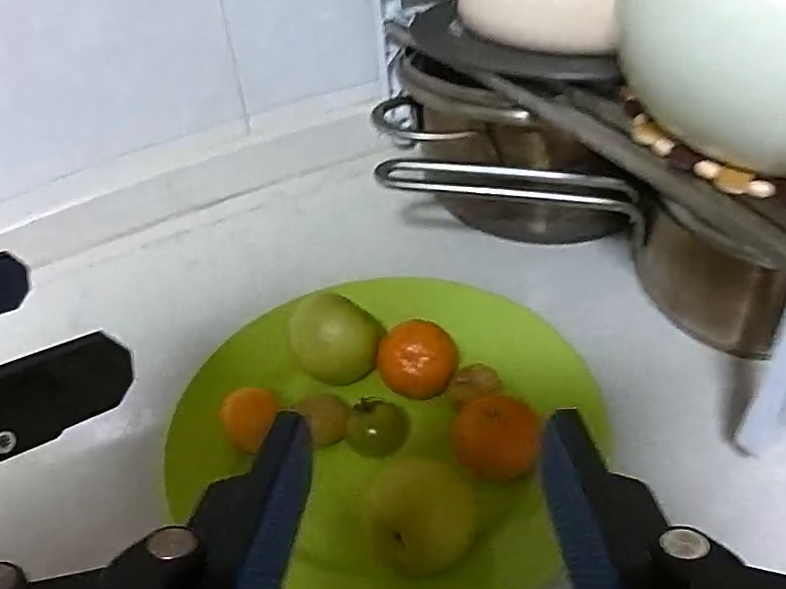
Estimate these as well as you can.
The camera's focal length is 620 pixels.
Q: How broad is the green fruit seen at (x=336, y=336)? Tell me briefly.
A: Somewhere near 50 mm.
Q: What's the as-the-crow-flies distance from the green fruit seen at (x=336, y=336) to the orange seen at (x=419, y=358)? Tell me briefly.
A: Close to 44 mm.
